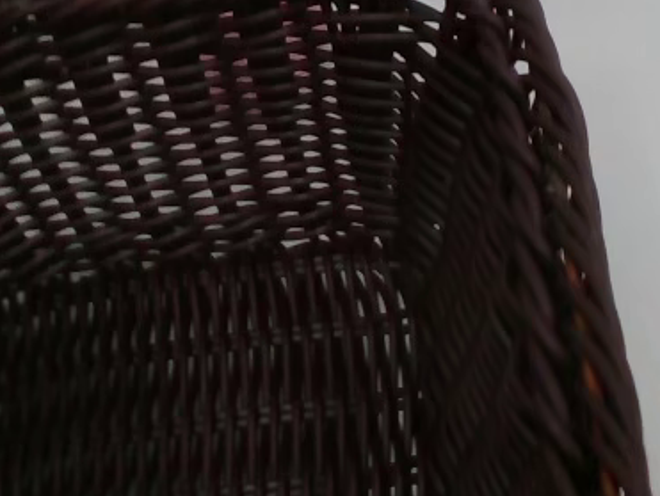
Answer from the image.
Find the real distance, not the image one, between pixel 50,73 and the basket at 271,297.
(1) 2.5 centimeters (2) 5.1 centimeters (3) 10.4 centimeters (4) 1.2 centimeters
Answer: (3) 10.4 centimeters
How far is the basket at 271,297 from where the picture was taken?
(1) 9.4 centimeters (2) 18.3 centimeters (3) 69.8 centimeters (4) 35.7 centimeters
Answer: (4) 35.7 centimeters
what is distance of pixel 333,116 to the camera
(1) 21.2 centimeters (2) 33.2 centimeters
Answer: (2) 33.2 centimeters
